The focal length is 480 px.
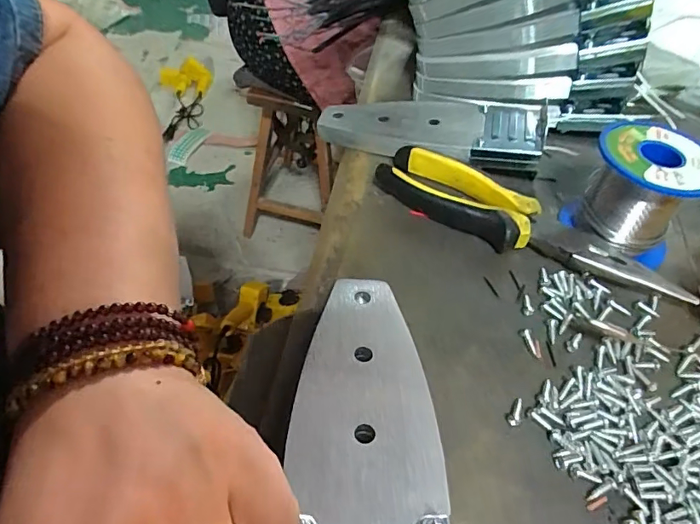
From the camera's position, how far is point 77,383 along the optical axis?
0.162 meters

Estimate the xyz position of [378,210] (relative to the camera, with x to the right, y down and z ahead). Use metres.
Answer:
(0.019, -0.034, 0.310)

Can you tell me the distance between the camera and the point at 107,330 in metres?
0.172

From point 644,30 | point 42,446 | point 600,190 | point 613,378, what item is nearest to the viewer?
point 42,446

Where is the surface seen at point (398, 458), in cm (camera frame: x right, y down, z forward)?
(1.9, 7.4, 18.0)

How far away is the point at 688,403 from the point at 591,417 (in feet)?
0.171

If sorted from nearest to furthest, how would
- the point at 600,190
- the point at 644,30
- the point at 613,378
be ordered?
the point at 613,378 → the point at 600,190 → the point at 644,30

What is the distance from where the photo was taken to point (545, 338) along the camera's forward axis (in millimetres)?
248

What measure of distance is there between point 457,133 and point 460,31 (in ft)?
0.271

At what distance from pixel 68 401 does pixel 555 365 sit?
0.691ft

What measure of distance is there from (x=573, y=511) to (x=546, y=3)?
0.316 meters

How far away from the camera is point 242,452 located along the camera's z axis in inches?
5.71

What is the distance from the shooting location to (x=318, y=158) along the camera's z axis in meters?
1.484

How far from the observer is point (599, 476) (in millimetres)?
200

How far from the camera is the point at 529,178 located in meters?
0.340

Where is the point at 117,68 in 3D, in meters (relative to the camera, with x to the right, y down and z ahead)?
(-0.125, -0.105, 0.264)

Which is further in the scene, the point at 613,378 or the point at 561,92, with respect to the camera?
the point at 561,92

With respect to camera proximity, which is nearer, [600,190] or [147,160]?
[147,160]

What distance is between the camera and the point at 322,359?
21.1 cm

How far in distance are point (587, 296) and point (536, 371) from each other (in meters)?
0.063

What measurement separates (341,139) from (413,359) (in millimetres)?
196

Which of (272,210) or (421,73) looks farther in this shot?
(272,210)

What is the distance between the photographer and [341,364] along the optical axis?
0.210 metres
